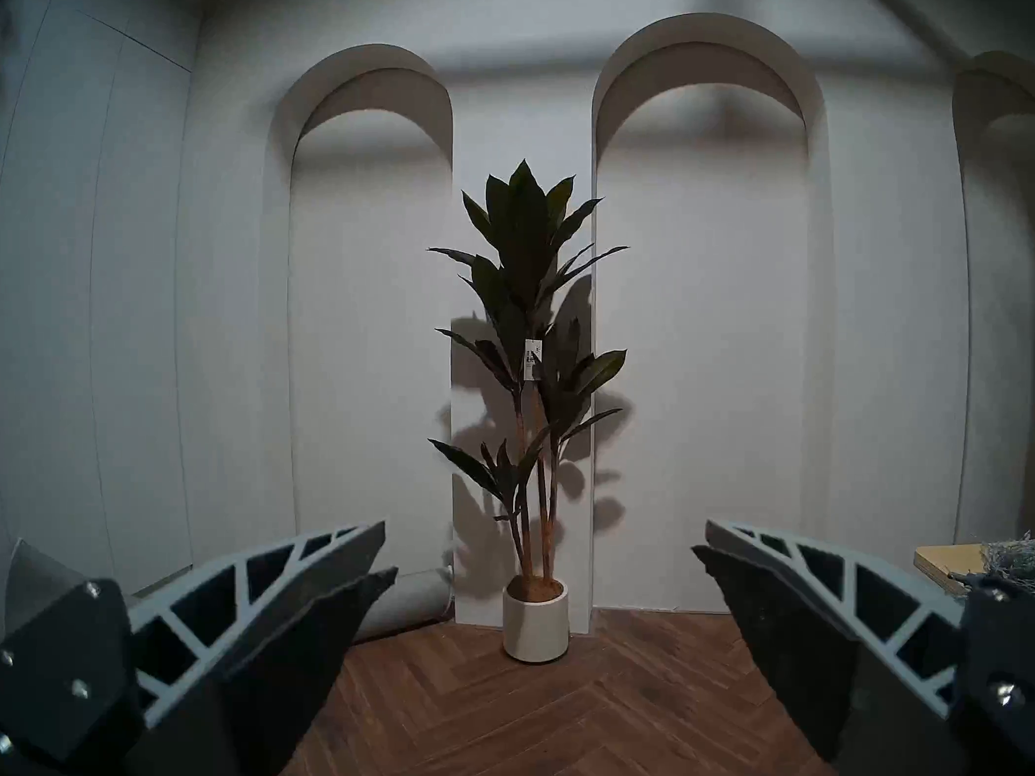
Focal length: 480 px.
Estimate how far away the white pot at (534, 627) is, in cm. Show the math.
True size ~ 21.2 cm
Edge pixels: (502, 624), (568, 623)
Size in pixels = sqrt((568 - 502)**2 + (624 - 623)**2) = 66 px
Distance = focal length * true size / size in pixels = 480 * 21.2 / 66 = 154.2 cm
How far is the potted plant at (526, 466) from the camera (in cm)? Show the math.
True size ~ 147.8 cm
Edge pixels: (524, 661), (530, 170)
Size in pixels = sqrt((530 - 524)**2 + (661 - 170)**2) = 491 px
Distance = focal length * true size / size in pixels = 480 * 147.8 / 491 = 144.5 cm
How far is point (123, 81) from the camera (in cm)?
135.9
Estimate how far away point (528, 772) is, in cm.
102.8
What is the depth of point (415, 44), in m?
1.61
